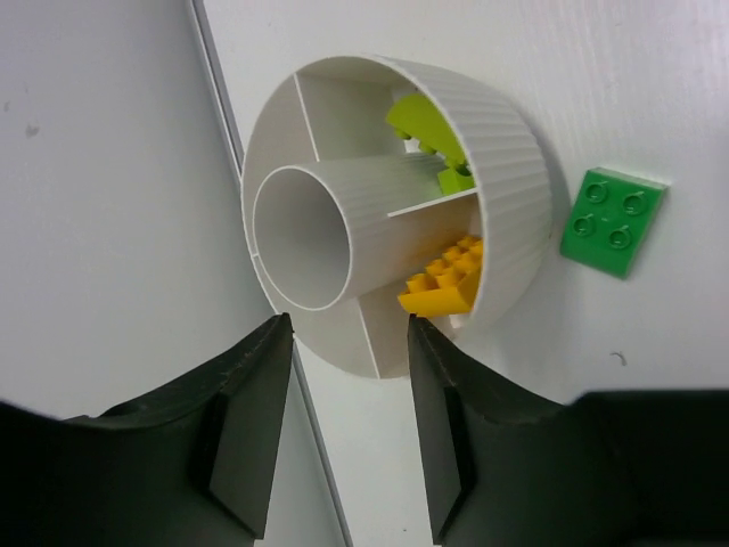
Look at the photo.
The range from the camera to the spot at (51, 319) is 0.33 metres.
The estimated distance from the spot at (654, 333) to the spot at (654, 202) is 0.07 metres.
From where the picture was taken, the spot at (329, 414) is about 0.41 metres away.
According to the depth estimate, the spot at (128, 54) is 0.39 metres from the camera.
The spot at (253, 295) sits 0.45 metres from the camera.
